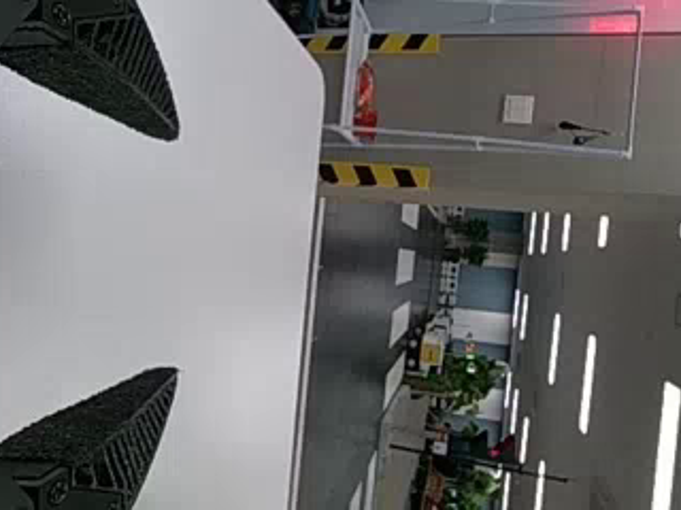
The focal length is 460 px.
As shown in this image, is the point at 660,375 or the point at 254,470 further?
the point at 660,375

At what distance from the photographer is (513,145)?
6.349ft

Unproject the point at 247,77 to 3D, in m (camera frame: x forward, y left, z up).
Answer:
(0.440, 0.088, 0.169)

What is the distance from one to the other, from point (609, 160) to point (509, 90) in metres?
0.523

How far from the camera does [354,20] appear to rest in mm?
1821

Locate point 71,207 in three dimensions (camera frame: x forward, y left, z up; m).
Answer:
(0.264, 0.151, 0.027)

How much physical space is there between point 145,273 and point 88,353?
2.62 inches

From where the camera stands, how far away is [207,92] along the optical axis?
380mm

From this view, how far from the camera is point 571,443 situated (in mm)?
6460

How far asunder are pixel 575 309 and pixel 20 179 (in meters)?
7.845

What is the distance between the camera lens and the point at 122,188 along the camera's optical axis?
30.0 centimetres

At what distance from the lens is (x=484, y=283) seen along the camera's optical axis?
15492 millimetres

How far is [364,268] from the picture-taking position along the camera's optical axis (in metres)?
4.715

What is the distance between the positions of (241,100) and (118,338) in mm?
241

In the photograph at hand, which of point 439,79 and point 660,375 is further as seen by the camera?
point 660,375

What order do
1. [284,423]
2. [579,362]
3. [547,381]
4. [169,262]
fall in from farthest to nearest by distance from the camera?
[547,381]
[579,362]
[284,423]
[169,262]

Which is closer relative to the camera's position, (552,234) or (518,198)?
(518,198)

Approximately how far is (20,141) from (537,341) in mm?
11080

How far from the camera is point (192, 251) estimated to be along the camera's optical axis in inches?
14.98

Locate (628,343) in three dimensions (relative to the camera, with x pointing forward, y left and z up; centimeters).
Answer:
(464.7, -300.2, -92.0)

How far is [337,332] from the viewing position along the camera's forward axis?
12.809 feet

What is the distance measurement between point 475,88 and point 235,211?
6.226 feet

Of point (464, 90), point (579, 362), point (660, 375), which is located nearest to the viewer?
point (464, 90)
